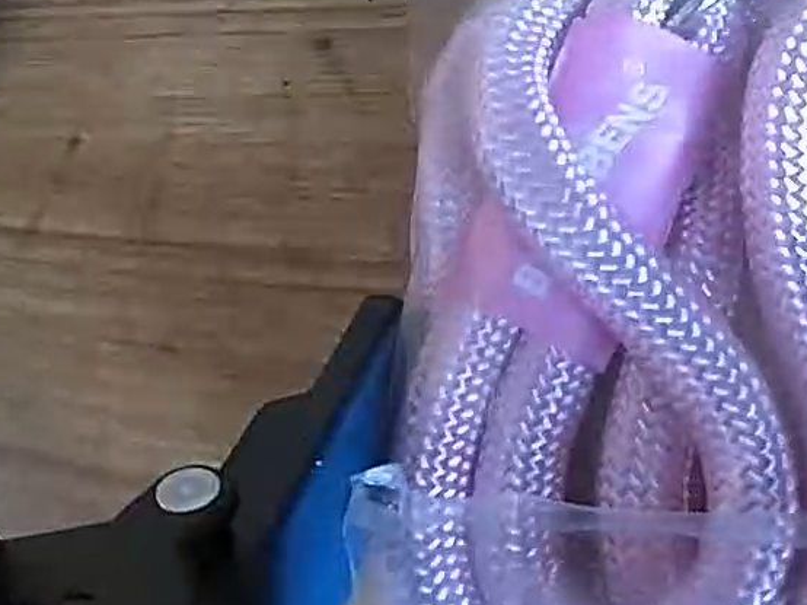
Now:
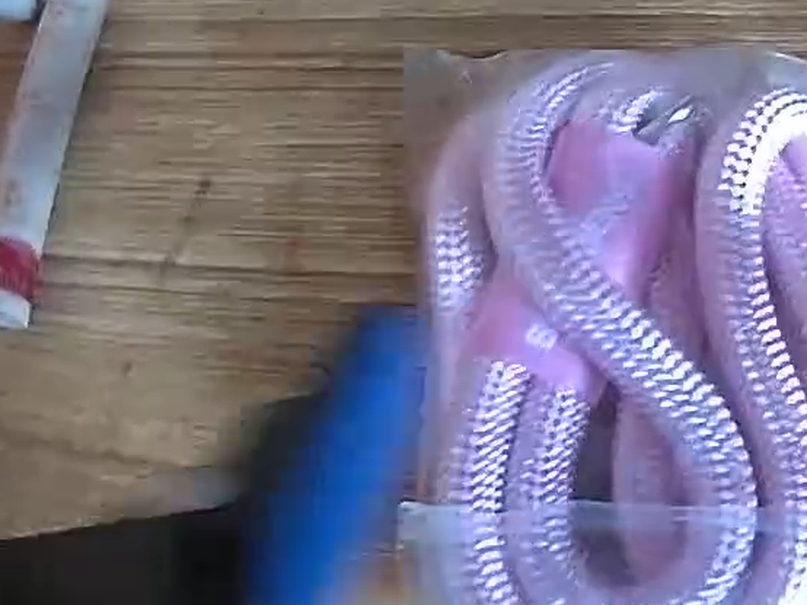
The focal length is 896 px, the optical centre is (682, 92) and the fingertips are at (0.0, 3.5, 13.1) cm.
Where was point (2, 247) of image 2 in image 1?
out of view
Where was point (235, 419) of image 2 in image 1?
[77, 400]
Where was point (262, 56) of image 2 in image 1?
[145, 0]
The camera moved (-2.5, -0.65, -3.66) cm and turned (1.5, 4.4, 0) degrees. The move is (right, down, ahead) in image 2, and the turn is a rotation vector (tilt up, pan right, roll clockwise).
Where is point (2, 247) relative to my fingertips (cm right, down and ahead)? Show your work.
In image 1: out of view, so can't triangulate
Depth ≈ 14.1 cm
Right of the camera ≈ -13.8 cm
Down from the camera ≈ 3.1 cm
Offset = (right, down, depth) - fingertips = (-13.8, 3.1, 14.1) - (0.0, 3.5, 13.1) = (-13.8, -0.4, 1.0) cm
Would the fingertips close on that exact spot? no
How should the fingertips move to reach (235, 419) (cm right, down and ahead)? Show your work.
In image 1: (77, 400)
Lens distortion: too large to triangulate
Depth ≈ 14.3 cm
Right of the camera ≈ -8.3 cm
Down from the camera ≈ 6.0 cm
Offset = (right, down, depth) - fingertips = (-8.3, 6.0, 14.3) - (0.0, 3.5, 13.1) = (-8.3, 2.5, 1.2) cm
Would the fingertips close on that exact spot? no
